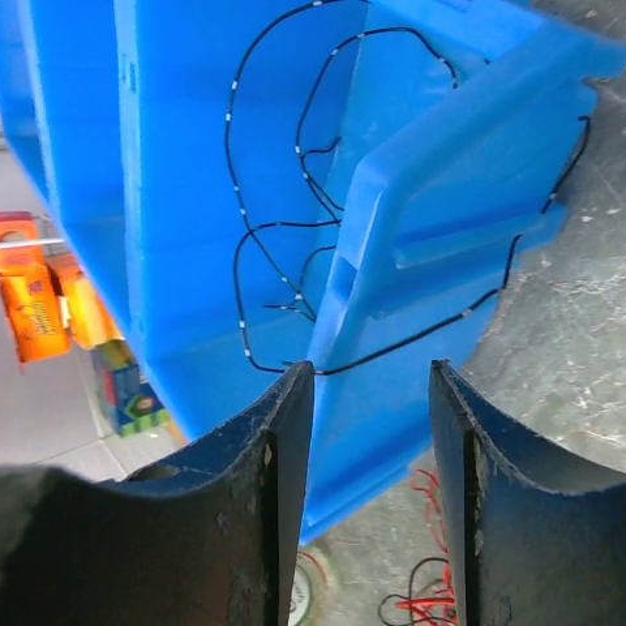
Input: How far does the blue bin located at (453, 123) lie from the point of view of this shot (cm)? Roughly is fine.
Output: 12
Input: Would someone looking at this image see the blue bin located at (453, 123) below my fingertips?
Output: no
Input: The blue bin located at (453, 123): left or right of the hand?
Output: right
